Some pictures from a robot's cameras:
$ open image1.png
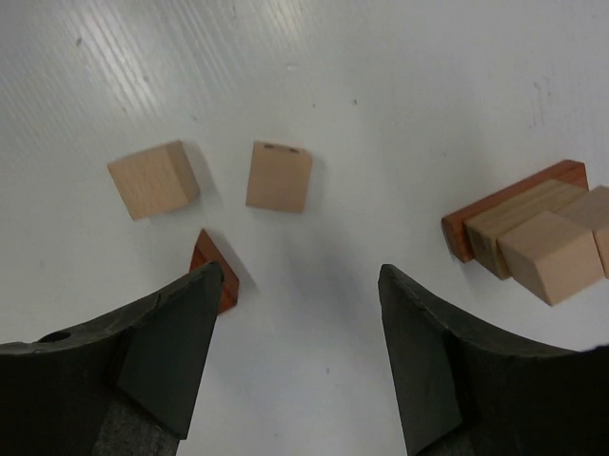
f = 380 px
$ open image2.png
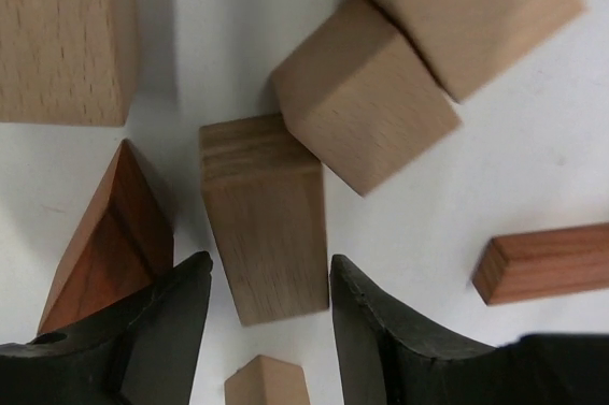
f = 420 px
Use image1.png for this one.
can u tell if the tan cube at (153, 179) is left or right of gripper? left
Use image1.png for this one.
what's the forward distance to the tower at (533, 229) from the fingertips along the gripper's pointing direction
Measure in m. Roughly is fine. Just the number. 0.04
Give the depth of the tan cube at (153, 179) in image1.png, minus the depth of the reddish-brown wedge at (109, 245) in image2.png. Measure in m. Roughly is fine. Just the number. 0.07
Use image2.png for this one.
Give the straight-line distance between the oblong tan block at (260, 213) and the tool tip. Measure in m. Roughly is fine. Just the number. 0.05
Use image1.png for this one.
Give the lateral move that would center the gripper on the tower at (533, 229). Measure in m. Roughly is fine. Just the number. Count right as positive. 0.12
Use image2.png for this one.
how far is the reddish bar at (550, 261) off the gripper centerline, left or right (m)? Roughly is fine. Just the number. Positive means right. 0.11
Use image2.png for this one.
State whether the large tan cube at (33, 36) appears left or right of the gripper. left
